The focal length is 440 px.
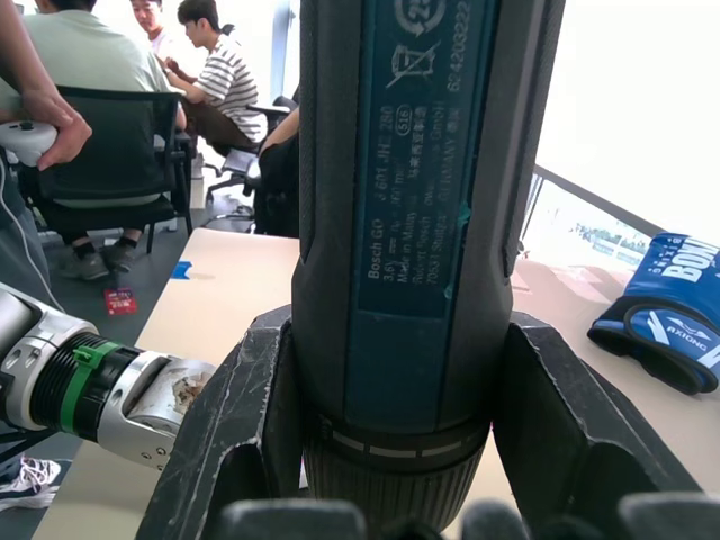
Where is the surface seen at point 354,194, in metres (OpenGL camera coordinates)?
(-0.001, 0.010, -0.060)

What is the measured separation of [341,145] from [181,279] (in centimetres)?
47.8

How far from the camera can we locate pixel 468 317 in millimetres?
65

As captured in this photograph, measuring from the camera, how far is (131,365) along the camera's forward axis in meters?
0.25

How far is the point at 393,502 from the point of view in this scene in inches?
3.06

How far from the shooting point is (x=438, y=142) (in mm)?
58

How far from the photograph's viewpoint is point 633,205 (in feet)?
3.24

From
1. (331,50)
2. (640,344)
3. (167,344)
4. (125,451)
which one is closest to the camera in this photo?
(331,50)

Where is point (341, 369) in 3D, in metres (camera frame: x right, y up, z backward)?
(-0.003, -0.016, -0.069)

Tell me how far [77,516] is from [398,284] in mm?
292

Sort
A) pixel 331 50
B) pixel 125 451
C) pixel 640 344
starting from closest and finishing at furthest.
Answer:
1. pixel 331 50
2. pixel 125 451
3. pixel 640 344

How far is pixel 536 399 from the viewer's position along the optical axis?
6.6cm

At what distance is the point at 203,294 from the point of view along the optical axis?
1.560 feet

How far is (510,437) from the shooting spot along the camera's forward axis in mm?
75

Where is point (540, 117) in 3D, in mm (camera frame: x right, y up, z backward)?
(24, 20, -60)

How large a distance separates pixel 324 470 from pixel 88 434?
0.22 meters

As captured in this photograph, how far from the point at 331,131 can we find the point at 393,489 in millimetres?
60

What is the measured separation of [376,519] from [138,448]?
0.666 ft

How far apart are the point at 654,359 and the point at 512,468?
518 mm

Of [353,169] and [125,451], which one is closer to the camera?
[353,169]

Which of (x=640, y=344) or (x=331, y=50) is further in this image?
(x=640, y=344)

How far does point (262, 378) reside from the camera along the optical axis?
0.06 meters

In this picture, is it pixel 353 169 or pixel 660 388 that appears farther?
pixel 660 388
